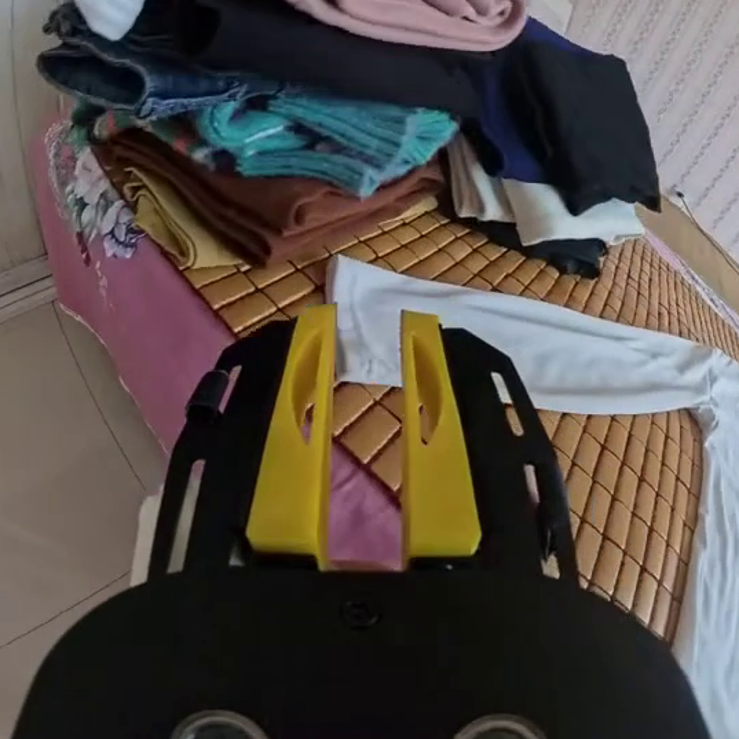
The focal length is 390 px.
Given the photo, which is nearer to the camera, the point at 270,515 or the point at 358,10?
the point at 270,515

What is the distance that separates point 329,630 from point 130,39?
0.936 ft

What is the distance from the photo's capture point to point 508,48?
0.345 meters

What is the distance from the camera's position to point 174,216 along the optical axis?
1.029 feet

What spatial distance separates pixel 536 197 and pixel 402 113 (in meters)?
0.245

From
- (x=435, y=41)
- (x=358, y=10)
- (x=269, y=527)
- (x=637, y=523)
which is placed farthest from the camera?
(x=637, y=523)

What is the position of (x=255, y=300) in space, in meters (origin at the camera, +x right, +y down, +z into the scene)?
(-0.102, -0.059, 0.333)

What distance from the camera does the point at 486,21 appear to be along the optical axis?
0.748 feet

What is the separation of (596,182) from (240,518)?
51.1cm

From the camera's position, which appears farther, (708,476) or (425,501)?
(708,476)

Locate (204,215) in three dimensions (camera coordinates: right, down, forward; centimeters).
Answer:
(-15.5, -13.8, 32.1)

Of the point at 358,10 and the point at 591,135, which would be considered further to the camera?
the point at 591,135

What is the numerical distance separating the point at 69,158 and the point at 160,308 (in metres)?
0.311

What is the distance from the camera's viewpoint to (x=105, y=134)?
30.3 cm

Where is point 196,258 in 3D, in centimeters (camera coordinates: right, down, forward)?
(-15.5, -9.4, 31.3)

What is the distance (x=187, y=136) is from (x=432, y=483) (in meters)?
0.335

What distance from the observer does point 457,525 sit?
2.67 inches

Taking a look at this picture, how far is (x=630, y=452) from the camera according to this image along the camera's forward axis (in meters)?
0.361

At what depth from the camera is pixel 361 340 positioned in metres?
0.327

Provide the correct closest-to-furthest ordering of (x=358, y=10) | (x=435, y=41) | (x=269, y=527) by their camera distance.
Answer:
(x=269, y=527)
(x=358, y=10)
(x=435, y=41)

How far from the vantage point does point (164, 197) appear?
321 mm

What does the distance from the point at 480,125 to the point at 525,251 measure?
0.194 m

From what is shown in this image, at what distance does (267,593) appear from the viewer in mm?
53
